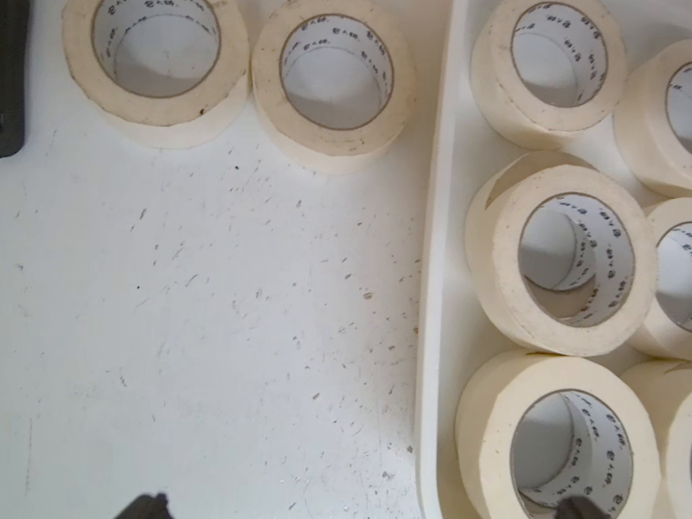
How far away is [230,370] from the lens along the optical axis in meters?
0.313

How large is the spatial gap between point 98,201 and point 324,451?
0.739ft

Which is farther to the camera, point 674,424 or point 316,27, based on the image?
point 316,27

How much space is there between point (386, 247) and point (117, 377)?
0.203 metres

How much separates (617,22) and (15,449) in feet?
1.771

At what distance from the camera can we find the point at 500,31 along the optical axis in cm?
33.1

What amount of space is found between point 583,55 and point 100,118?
0.374 metres

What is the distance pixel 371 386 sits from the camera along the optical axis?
324mm

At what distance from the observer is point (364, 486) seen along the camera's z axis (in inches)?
12.36

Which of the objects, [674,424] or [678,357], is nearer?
[674,424]

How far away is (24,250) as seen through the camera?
0.307 meters

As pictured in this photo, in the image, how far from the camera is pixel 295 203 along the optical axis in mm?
334

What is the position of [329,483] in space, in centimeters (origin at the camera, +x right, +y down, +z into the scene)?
(-1.1, 14.7, 31.1)

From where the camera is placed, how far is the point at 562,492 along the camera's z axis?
0.305m

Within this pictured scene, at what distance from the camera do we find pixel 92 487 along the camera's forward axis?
29.3 cm

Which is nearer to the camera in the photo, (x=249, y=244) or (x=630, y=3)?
(x=249, y=244)

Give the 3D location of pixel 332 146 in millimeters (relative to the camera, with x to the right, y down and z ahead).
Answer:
(-8, -72, 305)
